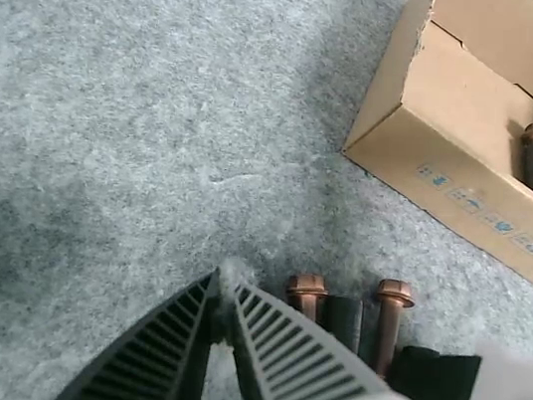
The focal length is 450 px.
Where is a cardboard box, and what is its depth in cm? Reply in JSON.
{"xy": [472, 70], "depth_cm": 31.7}
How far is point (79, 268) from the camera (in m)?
0.178
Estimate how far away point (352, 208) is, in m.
0.239
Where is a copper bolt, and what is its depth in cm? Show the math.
Location: (393, 294)
Opposite edges: (392, 360), (396, 280)
Apparent span = sqrt((396 - 392)^2 + (360 - 280)^2) = 80 px
True span: about 3.6 cm
Distance = focal length * true span / apparent span = 450 * 3.6 / 80 = 20.2 cm
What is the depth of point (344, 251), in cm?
22.8
